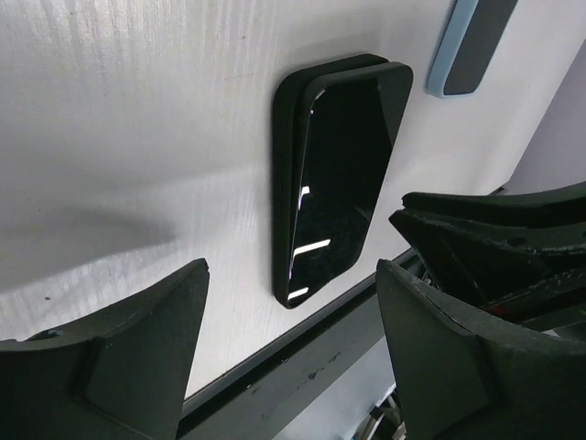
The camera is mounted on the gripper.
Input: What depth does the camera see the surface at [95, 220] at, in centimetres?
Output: 11.9
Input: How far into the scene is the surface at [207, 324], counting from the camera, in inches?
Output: 7.7
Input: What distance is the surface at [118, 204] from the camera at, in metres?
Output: 0.123
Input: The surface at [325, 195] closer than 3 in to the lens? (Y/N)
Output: N
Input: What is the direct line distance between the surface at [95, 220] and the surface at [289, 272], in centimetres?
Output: 11.4
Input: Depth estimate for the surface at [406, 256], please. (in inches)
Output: 16.7
